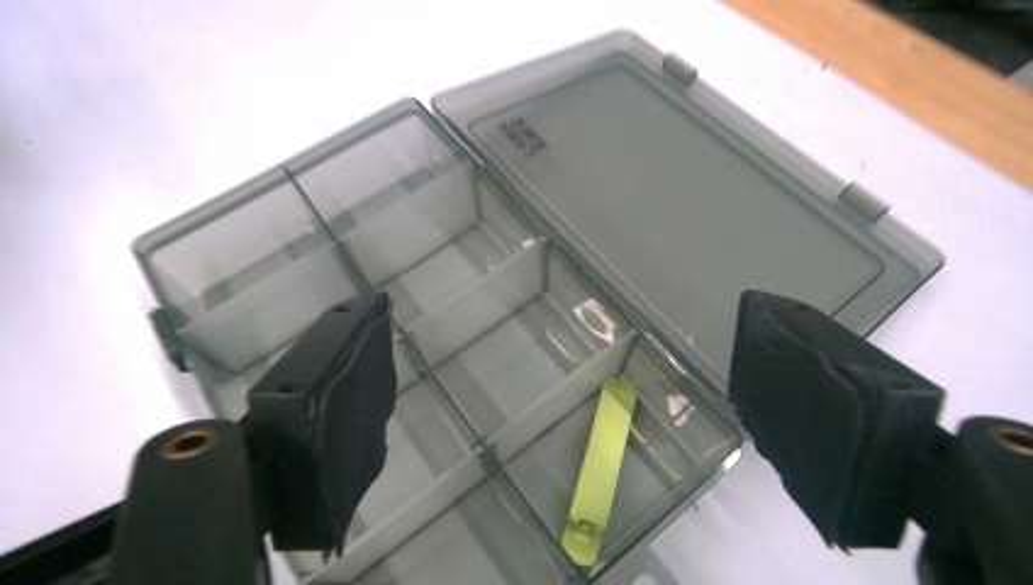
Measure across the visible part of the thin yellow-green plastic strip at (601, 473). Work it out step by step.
Actual size ≈ 1.4 cm
Endpoints: (579, 467), (619, 478)
Apparent size = √((619 − 579)² + (478 − 467)²) = 41 px
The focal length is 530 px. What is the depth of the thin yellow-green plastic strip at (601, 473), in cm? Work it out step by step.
Depth = focal length × actual size ÷ apparent size = 530 × 1.4 ÷ 41 = 18.1 cm
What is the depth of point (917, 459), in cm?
6.5
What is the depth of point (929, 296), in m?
0.229
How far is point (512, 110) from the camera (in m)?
0.264
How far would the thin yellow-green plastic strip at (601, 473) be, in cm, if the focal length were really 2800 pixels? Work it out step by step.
Depth = focal length × actual size ÷ apparent size = 2800 × 1.4 ÷ 41 = 95.6 cm
